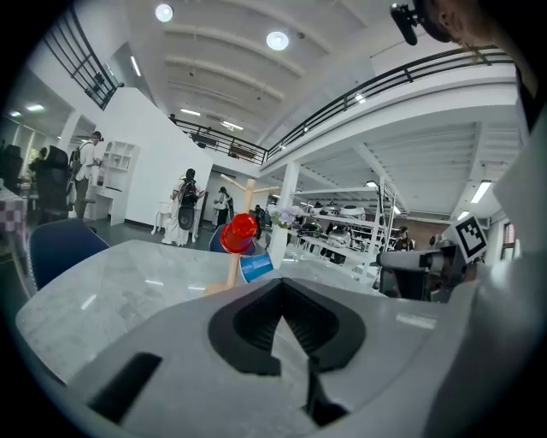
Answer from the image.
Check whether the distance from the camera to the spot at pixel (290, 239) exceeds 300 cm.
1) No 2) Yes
2
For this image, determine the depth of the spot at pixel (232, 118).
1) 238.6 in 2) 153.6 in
1
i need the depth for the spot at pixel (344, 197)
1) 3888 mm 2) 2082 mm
2
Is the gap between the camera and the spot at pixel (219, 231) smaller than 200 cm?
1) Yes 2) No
1
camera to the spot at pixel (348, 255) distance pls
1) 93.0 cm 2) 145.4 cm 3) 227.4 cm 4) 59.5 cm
2
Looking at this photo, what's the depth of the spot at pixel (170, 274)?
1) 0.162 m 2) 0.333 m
2
